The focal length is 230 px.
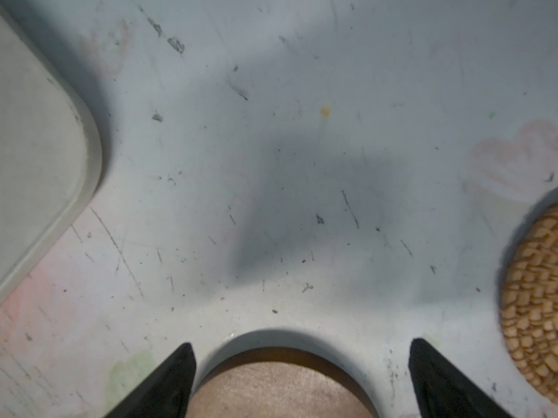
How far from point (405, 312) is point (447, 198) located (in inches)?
2.09

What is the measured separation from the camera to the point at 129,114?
123 mm

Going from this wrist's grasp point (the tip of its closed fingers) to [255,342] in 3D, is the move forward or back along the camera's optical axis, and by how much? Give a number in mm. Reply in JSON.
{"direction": "forward", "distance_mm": 29}

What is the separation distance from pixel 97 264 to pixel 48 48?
0.101m

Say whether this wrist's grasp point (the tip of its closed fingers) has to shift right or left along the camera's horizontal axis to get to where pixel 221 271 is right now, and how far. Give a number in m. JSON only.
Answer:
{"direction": "left", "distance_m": 0.035}

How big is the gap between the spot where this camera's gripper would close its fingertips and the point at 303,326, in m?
0.024

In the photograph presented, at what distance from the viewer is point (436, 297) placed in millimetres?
103

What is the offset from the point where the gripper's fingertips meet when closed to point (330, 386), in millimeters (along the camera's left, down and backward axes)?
(-17, 23, -13)

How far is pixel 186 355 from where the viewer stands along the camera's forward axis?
0.088 meters

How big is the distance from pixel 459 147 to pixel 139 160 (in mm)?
150

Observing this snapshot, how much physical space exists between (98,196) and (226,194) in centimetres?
6.7

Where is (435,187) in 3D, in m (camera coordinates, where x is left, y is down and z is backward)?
(-0.070, -0.009, -0.100)

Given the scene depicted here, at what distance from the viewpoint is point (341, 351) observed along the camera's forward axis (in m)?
0.113

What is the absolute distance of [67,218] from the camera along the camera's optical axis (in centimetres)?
12.6

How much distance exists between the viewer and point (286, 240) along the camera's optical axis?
0.114 m

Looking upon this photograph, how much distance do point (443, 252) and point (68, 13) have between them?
20.4cm

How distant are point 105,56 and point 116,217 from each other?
7.2 centimetres

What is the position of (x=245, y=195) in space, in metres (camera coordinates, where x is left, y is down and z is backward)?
(0.015, -0.005, -0.116)

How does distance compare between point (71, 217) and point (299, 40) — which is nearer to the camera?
point (299, 40)

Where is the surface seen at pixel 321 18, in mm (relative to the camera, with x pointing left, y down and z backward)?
(-19, -77, -105)

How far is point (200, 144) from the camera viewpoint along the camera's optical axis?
0.118m

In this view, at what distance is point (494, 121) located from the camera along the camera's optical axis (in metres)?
0.095

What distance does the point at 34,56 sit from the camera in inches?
4.63

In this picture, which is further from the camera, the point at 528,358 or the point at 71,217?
the point at 71,217

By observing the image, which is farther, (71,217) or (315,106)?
(71,217)
